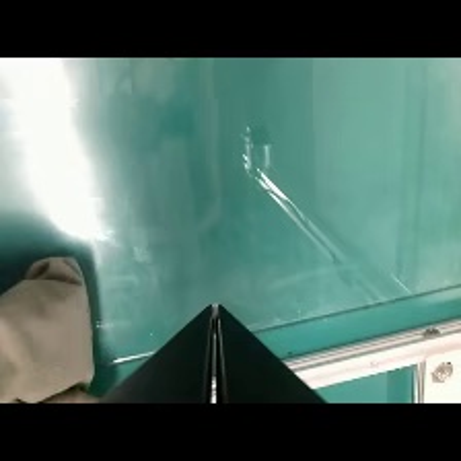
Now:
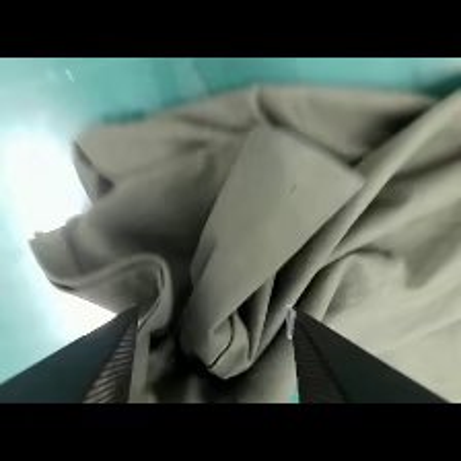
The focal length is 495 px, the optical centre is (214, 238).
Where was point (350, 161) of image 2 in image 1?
out of view
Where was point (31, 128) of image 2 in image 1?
out of view
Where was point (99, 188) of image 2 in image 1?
out of view
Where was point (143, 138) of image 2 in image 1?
out of view
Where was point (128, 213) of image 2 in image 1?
out of view
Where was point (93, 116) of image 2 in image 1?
out of view
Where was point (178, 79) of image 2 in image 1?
out of view
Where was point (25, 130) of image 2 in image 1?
out of view
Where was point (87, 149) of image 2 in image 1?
out of view
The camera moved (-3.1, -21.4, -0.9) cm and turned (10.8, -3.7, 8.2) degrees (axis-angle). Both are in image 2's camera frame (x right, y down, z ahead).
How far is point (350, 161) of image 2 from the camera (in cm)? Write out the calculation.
Same point in image 1: out of view, so can't triangulate
Estimated depth ≈ 27.3 cm
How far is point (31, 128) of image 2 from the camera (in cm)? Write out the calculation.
Same point in image 1: out of view, so can't triangulate
Estimated depth ≈ 25.5 cm
